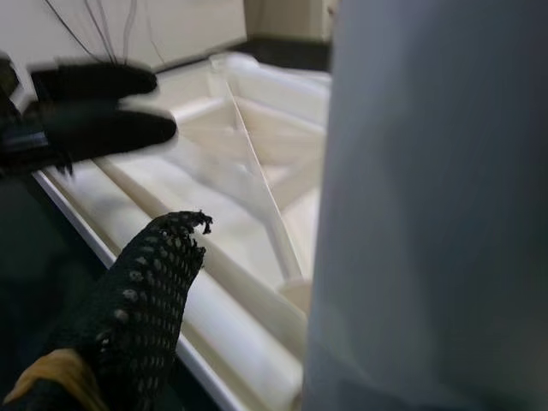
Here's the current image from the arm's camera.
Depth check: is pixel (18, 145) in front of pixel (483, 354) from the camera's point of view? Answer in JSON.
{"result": false}
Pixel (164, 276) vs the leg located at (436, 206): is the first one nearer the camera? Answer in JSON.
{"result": false}
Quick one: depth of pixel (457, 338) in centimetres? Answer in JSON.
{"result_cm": 5.7}
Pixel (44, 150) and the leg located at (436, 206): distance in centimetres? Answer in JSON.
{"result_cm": 14.9}
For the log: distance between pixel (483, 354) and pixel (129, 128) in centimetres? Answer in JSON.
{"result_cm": 14.5}
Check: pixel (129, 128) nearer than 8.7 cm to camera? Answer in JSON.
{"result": false}
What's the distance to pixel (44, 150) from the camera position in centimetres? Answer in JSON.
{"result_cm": 14.1}
